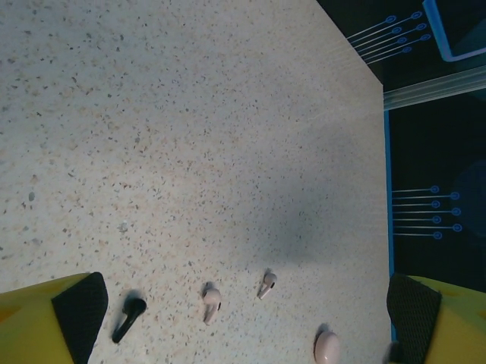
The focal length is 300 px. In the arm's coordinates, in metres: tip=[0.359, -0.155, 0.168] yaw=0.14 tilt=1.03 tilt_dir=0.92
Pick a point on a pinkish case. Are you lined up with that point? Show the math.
Pinkish case: at (326, 348)
Where the gripper would land if lowered vertically: (67, 258)
Gap right in the image ≈ 0.333 m
Gap up in the image ≈ -0.139 m
Image right, in the arm's axes = (cos(yaw), sin(yaw)) = (cos(0.14), sin(0.14)) = (0.990, 0.140)
Image up, in the arm's axes = (-sin(yaw), cos(yaw)) = (-0.140, 0.990)
Move = gap right * image right + gap up * image up = 0.333 * (0.990, 0.140) + (-0.139) * (-0.140, 0.990) = (0.349, -0.091) m
New position = tip + move = (0.359, -0.155) + (0.349, -0.091) = (0.708, -0.246) m
Length of the move = sqrt(0.349^2 + (-0.091)^2) = 0.361 m
Lined up (within 0.02 m)? 0.361 >= 0.02, so no
